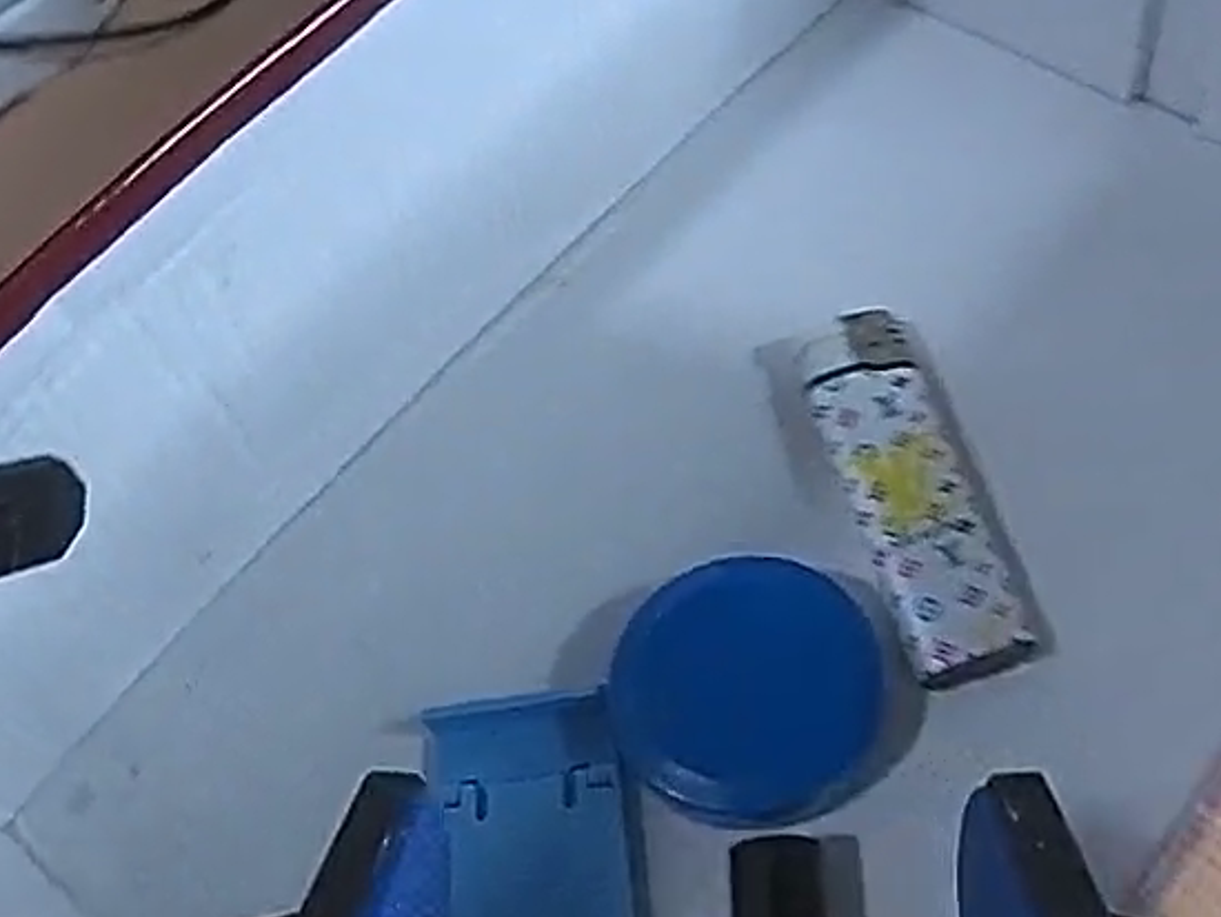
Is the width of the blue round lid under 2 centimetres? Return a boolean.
false

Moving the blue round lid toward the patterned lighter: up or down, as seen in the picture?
up

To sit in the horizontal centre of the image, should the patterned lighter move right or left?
left

